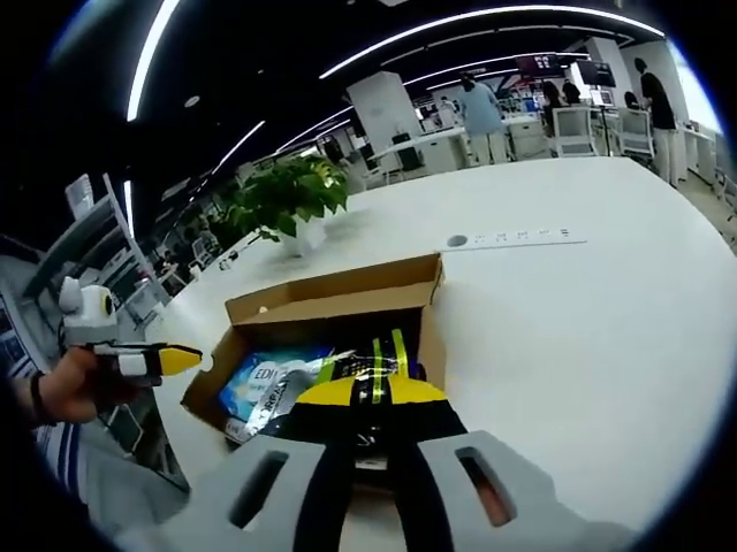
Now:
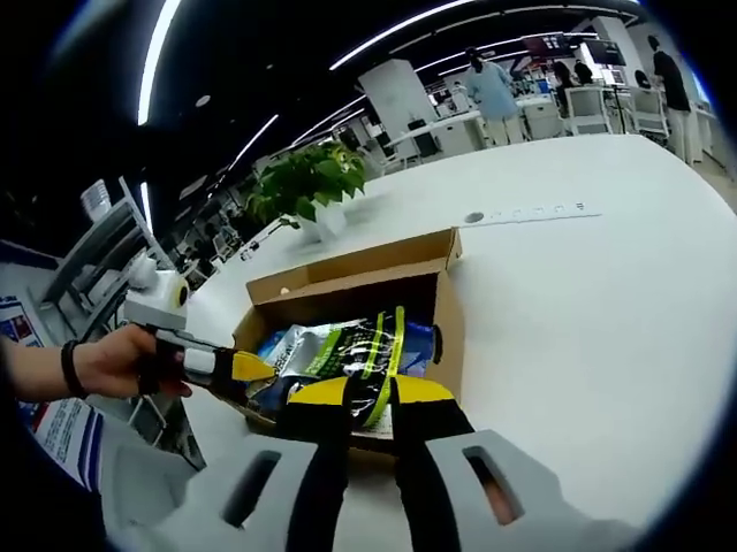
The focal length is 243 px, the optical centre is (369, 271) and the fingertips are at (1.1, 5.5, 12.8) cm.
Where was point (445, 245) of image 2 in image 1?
[430, 270]
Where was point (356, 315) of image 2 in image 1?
[340, 338]
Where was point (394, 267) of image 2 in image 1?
[378, 290]
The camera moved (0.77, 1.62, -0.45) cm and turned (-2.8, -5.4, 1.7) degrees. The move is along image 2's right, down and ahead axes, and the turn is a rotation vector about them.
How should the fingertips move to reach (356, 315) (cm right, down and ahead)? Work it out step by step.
In image 1: (340, 338)
Lens distortion: too large to triangulate
Depth ≈ 27.1 cm
Right of the camera = (x − centre x) × depth / focal length = (356 − 369) × 27.1 / 243 = -1.4 cm
Down from the camera = (y − centre y) × depth / focal length = (315 − 271) × 27.1 / 243 = 4.9 cm
Offset = (right, down, depth) − fingertips = (-1.4, 4.9, 27.1) − (1.1, 5.5, 12.8) = (-2.5, -0.6, 14.3) cm
Would the fingertips close on that exact spot? no
